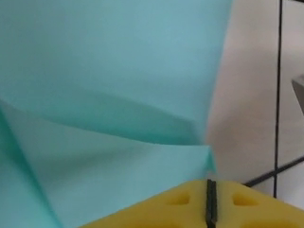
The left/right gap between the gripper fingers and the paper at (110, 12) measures 3.3 cm to the left.
